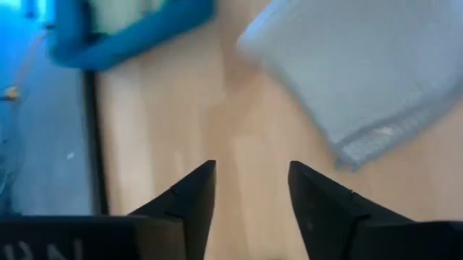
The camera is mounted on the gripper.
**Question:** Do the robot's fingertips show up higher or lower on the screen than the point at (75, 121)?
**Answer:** The robot's fingertips are lower in the shot.

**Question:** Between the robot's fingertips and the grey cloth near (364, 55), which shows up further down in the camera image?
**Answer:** In the camera image, the robot's fingertips appear further down.

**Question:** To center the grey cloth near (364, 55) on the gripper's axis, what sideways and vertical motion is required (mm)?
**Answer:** Go 120 mm right and 49 mm up.

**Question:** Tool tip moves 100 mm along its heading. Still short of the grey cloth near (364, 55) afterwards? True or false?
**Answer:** True

